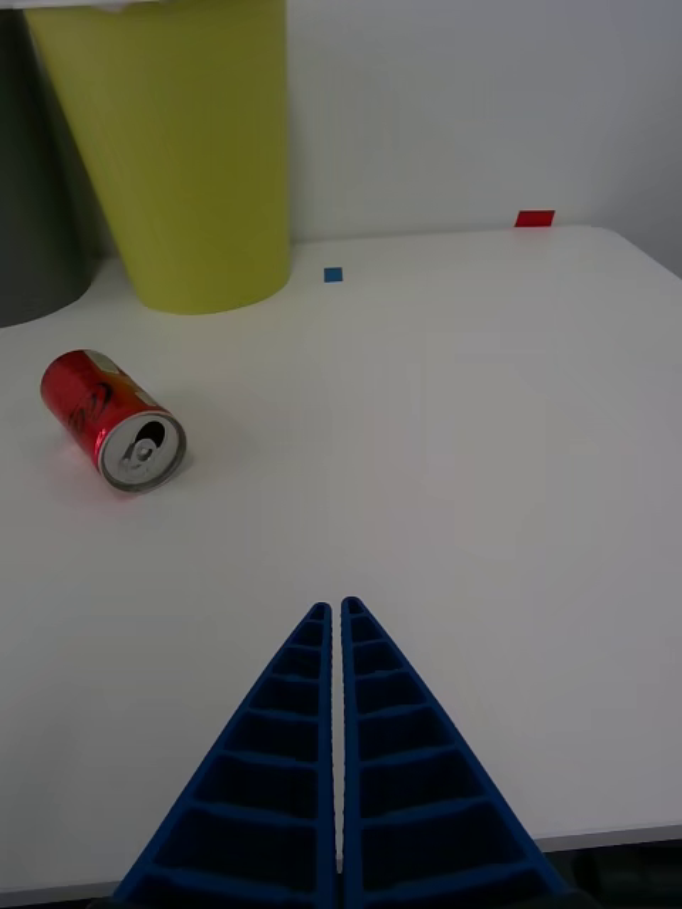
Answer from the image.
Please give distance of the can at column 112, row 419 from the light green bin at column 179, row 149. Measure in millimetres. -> 243 millimetres
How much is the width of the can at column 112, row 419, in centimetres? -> 4.7 centimetres
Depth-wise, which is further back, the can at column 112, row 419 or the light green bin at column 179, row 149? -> the light green bin
